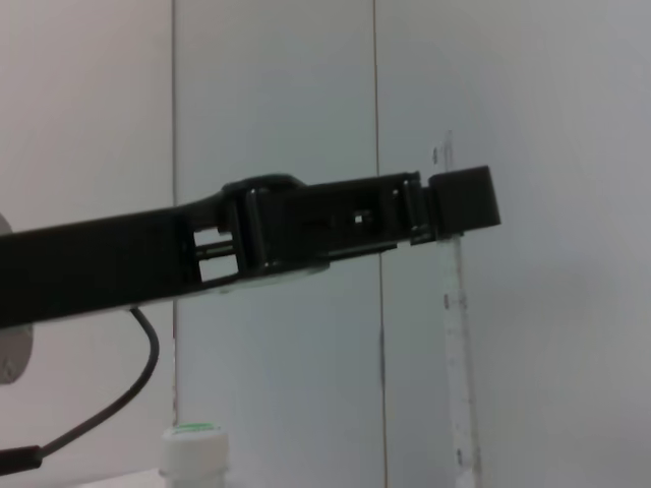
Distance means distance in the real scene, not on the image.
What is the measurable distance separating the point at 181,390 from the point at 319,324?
1.060 feet

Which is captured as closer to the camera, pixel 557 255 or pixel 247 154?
pixel 557 255

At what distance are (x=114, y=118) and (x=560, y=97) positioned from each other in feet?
1.941

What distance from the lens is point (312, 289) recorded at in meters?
0.637

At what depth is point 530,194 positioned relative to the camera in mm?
447

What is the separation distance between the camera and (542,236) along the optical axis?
0.439 m

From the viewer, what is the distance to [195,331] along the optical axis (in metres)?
0.828

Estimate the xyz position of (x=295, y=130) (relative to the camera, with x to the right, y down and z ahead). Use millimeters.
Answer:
(-40, -123, 660)

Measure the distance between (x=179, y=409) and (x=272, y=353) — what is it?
24.4 centimetres

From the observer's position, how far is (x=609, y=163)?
403 millimetres

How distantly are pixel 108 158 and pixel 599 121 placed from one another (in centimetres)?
61.7

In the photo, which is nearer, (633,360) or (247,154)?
(633,360)

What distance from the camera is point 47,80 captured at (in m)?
0.769

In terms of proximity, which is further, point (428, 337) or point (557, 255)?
point (428, 337)

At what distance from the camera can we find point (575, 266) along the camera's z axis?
0.421 meters

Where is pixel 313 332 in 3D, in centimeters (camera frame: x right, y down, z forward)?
(-1.9, 9.1, 63.6)

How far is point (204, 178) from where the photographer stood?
80.6 centimetres
